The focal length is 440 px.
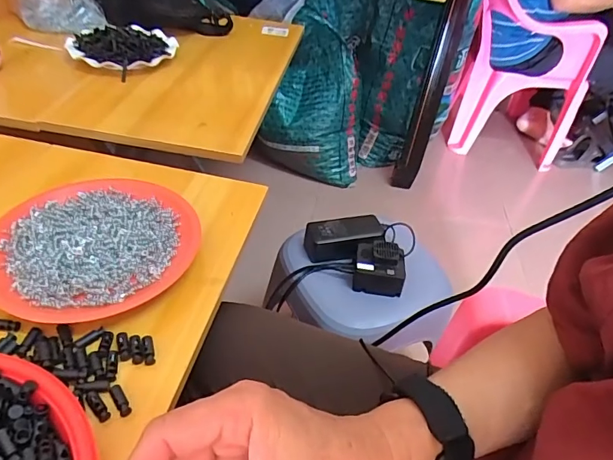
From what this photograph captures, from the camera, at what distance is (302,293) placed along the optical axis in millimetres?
711

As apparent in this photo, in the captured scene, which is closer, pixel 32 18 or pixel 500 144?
pixel 32 18

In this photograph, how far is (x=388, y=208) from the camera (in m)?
1.54

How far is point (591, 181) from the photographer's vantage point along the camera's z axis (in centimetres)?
169.7

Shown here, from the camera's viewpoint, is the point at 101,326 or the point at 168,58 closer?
the point at 101,326

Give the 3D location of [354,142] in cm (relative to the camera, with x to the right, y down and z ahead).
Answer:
(15.4, -28.4, 145.1)

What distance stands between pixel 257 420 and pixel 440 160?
1.59 m

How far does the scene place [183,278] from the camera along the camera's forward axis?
42.3 centimetres

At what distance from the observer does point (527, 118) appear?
5.890 ft

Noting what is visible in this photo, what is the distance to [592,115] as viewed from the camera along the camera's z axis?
1805 mm

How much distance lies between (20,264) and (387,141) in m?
1.28

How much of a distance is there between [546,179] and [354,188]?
2.527ft

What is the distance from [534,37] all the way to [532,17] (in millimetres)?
67

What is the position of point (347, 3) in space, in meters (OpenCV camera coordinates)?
(0.121, -0.673, 1.326)

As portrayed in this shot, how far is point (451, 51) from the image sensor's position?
121.9 cm

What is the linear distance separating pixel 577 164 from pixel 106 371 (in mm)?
1834

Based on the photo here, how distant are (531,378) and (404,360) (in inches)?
8.26

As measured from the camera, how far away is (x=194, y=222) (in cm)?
47.9

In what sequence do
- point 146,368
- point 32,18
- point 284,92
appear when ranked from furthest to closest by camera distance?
point 284,92
point 32,18
point 146,368

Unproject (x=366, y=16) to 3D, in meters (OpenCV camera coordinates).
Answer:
(0.181, -0.644, 1.343)

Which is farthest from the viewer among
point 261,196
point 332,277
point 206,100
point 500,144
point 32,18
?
point 500,144

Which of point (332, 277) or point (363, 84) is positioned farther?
point (363, 84)

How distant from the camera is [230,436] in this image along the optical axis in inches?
8.15
